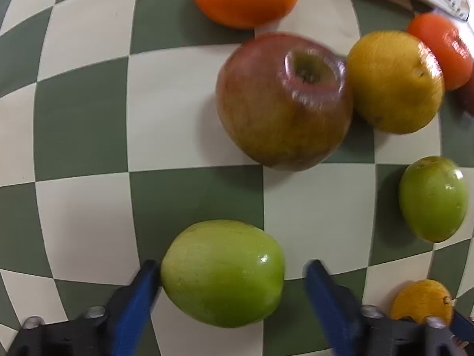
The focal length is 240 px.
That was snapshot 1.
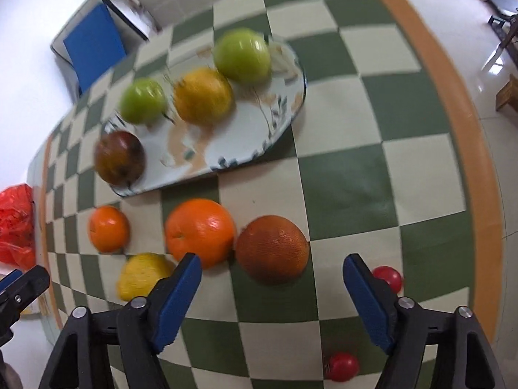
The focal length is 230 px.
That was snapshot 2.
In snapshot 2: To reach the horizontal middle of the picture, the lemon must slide right.
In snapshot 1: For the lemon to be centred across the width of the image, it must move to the left.
